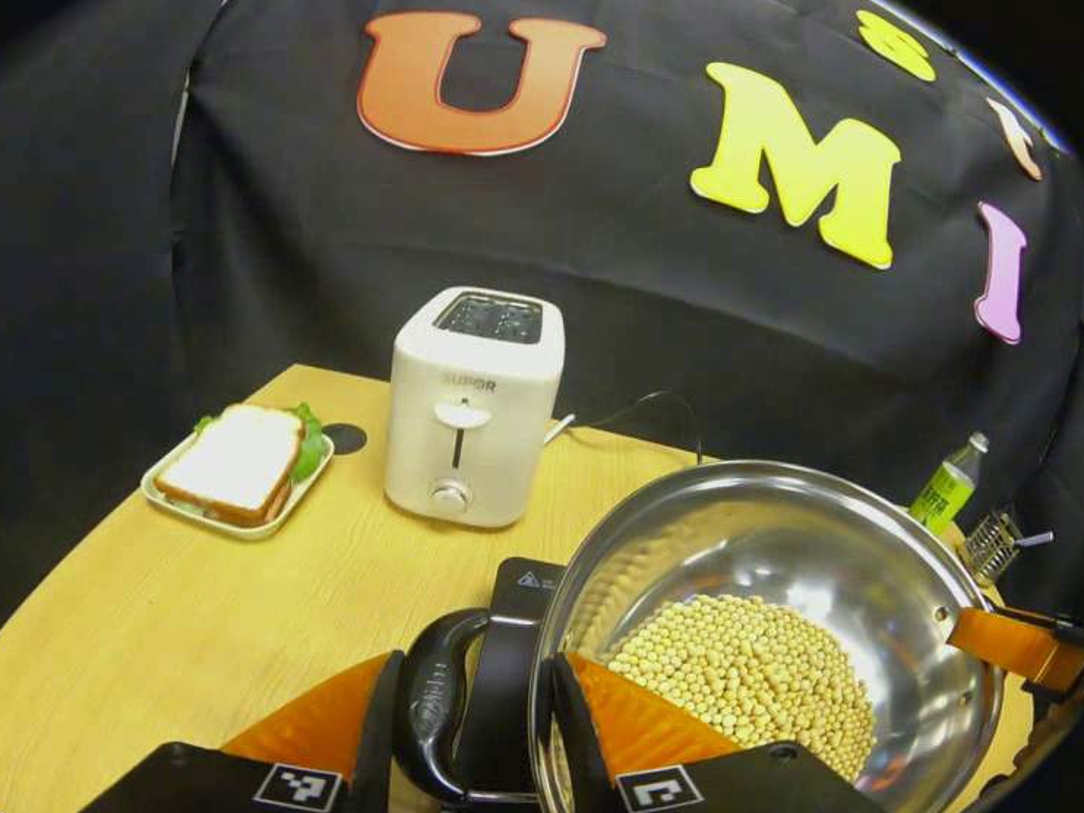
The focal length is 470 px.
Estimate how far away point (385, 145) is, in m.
0.444
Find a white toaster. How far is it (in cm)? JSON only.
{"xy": [480, 341], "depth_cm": 31.3}
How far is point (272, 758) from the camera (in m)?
0.071
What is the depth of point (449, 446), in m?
0.323
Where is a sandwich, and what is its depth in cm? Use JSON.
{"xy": [227, 477], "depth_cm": 31.8}
